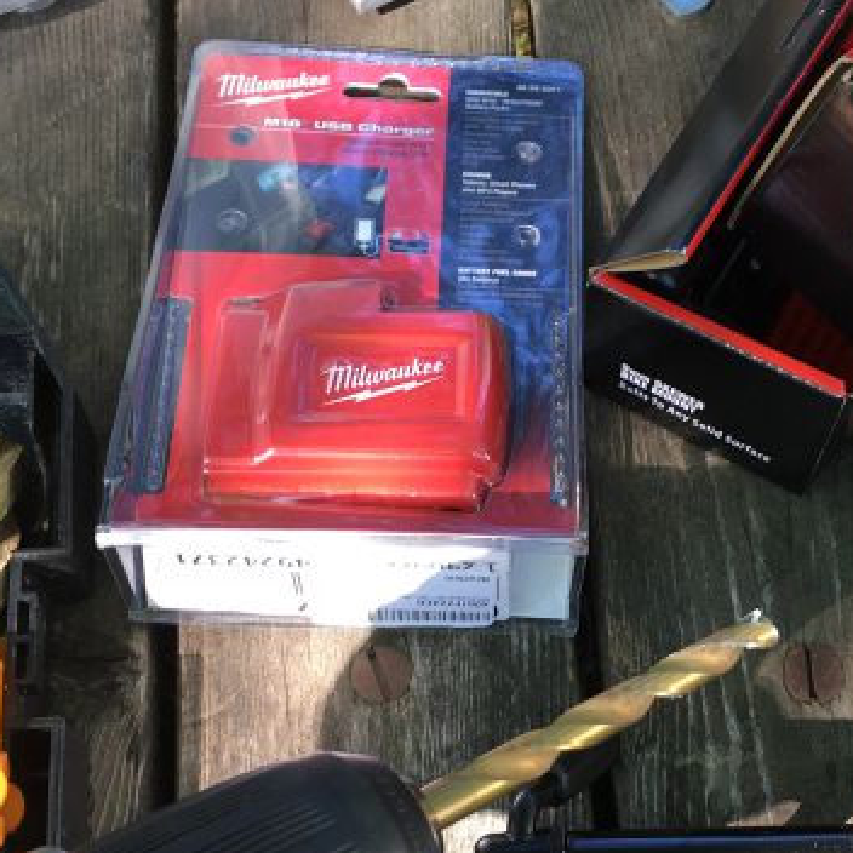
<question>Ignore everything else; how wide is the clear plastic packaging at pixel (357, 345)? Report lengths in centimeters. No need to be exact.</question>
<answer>about 12 centimeters</answer>
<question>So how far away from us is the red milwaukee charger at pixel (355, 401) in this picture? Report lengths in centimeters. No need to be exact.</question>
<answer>about 51 centimeters</answer>
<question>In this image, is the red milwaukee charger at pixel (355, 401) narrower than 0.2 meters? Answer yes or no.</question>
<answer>yes</answer>
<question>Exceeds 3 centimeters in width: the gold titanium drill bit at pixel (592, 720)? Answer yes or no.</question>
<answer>no</answer>
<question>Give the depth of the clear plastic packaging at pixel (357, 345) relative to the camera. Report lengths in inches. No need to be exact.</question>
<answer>about 20 inches</answer>
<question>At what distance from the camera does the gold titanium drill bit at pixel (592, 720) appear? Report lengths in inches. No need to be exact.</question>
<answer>about 18 inches</answer>
